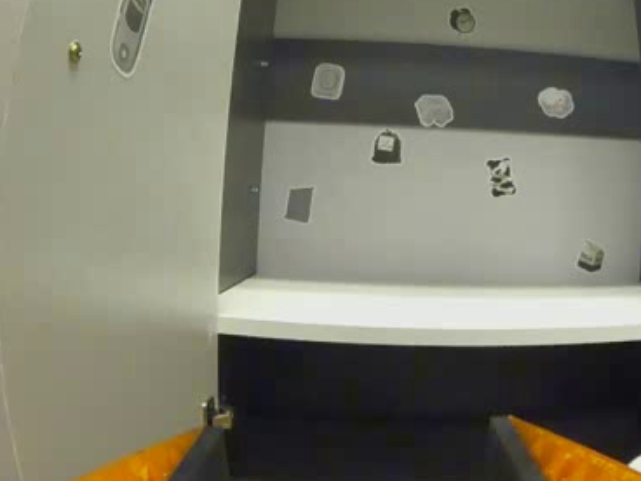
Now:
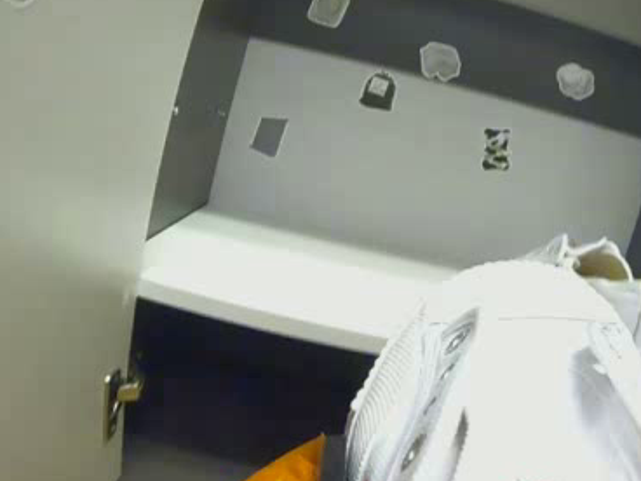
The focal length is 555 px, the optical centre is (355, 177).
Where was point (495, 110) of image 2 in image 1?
[492, 143]
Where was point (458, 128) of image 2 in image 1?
[464, 165]
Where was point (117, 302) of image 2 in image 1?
[204, 340]
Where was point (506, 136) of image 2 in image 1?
[507, 164]
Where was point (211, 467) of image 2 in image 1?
out of view
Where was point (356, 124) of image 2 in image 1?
[373, 180]
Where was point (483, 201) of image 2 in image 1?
[500, 224]
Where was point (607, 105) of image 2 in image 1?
[589, 117]
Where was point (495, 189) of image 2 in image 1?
[508, 211]
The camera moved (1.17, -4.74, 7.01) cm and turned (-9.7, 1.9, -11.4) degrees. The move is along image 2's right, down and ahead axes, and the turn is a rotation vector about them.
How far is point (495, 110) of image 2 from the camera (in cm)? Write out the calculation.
Match in image 1: (492, 143)
Lens distortion: too large to triangulate
Depth by eye ≈ 61.8 cm
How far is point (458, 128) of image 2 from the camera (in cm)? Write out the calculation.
Match in image 1: (464, 165)
Lens distortion: too large to triangulate
Depth by eye ≈ 62.1 cm
